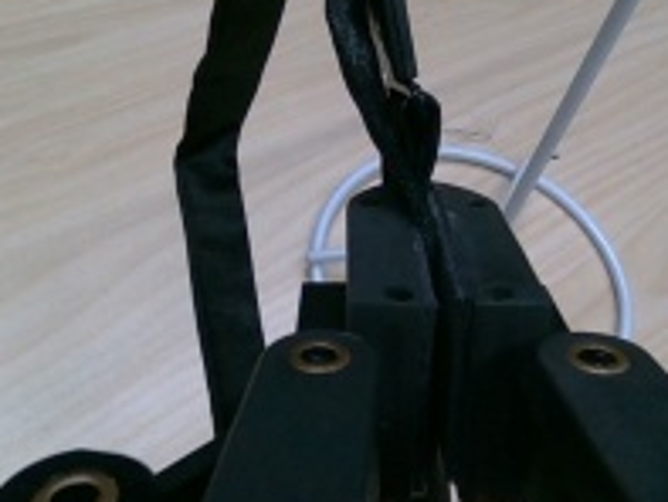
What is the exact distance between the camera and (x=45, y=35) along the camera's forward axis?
347 mm

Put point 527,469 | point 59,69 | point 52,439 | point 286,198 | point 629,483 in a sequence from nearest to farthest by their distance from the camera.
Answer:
point 629,483, point 527,469, point 52,439, point 286,198, point 59,69

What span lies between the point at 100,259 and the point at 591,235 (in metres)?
0.21

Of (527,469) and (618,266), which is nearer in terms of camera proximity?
(527,469)

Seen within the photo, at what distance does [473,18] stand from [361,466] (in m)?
0.38

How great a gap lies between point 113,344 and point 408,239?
19.5 cm

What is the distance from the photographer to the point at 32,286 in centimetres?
27.7

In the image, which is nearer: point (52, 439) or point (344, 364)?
point (344, 364)

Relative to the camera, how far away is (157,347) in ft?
0.89

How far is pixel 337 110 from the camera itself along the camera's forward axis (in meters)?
0.35

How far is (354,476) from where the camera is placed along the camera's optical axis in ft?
0.20

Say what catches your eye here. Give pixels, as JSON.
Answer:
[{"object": "strap", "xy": [222, 181]}]

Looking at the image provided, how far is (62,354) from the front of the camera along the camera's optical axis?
26.4 centimetres

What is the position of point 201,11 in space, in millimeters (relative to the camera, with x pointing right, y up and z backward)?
(-66, 120, -373)

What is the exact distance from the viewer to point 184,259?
292 millimetres

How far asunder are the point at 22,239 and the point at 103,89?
0.08m

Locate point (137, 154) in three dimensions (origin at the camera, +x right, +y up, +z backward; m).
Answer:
(-0.083, 0.041, -0.318)

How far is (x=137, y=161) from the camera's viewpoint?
0.32 metres
